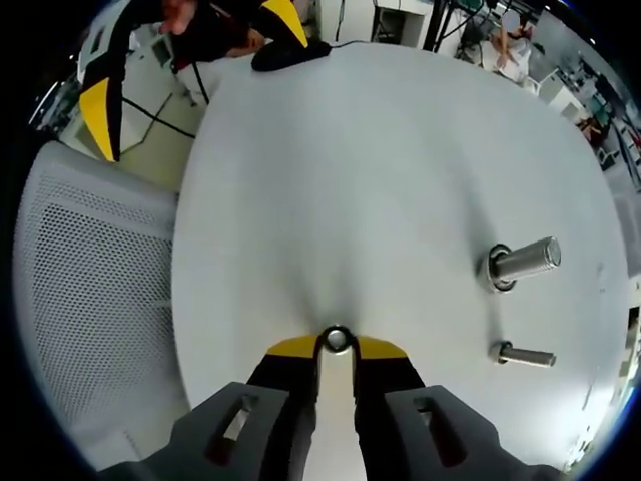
measured depth of the white table at (330, 180) (mm): 154
depth at the spot at pixel (209, 316) (mm): 129
depth at the small metal washer at (338, 340) (mm): 122
